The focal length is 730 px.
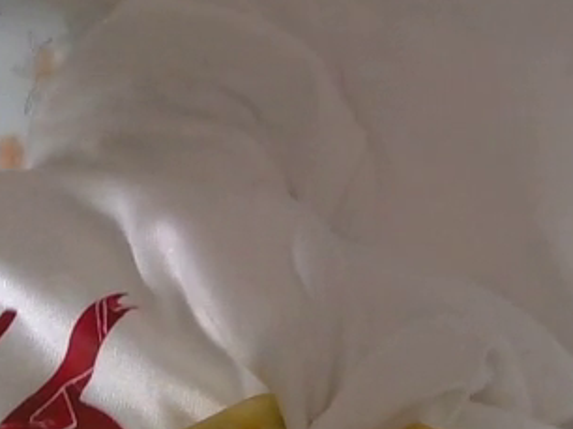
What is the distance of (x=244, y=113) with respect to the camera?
256 mm

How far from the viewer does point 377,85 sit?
0.25m

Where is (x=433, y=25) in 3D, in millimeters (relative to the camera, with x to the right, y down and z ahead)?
(50, -65, 245)

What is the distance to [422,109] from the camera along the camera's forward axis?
0.24 meters

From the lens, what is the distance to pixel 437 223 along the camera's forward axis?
24.0 centimetres

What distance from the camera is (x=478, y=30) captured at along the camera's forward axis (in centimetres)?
23.9

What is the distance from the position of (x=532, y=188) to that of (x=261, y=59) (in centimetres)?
10.3

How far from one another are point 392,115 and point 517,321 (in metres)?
0.08

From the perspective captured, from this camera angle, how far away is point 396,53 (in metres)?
0.25

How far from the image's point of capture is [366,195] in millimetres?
248

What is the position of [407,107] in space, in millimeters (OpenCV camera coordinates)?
(41, -36, 246)

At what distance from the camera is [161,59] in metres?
0.27

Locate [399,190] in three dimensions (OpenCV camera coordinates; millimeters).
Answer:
(38, -8, 245)

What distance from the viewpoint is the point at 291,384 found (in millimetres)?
92

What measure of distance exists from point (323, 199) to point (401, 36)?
0.205 feet
